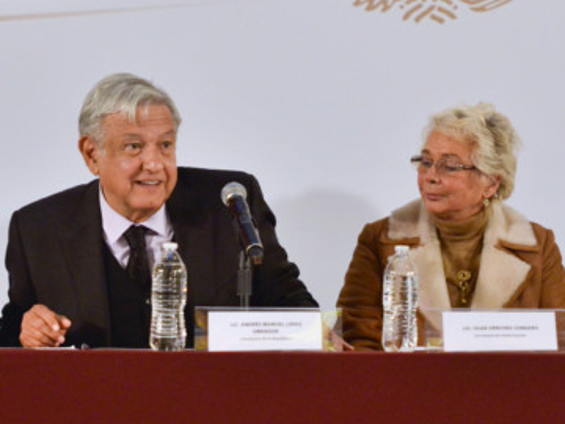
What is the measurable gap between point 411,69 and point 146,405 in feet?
11.6

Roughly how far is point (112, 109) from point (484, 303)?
111 cm

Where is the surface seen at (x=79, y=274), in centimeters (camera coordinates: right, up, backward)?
(-53, -16, -688)

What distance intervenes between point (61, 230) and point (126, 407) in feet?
7.19

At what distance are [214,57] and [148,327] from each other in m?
1.54

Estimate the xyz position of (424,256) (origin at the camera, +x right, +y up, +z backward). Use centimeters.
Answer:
(38, -12, -713)

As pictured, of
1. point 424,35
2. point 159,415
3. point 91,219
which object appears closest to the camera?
point 159,415

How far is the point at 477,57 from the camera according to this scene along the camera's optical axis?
826 cm

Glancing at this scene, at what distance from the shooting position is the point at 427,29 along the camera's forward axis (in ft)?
27.1

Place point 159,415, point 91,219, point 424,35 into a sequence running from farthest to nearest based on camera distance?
point 424,35, point 91,219, point 159,415

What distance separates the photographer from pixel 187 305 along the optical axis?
6898 mm

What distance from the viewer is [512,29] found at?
325 inches

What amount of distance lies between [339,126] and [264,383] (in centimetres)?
345

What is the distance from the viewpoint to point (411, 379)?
488 cm

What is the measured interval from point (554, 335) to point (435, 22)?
323cm

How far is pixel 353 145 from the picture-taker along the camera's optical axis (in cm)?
825

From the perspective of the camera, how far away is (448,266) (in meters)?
7.22

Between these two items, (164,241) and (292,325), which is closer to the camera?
(292,325)

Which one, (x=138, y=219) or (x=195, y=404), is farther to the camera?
(x=138, y=219)

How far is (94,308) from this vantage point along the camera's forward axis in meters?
6.80

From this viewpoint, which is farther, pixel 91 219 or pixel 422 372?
pixel 91 219

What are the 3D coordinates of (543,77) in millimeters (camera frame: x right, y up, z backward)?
(810, 416, -8257)

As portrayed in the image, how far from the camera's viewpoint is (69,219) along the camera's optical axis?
23.2ft
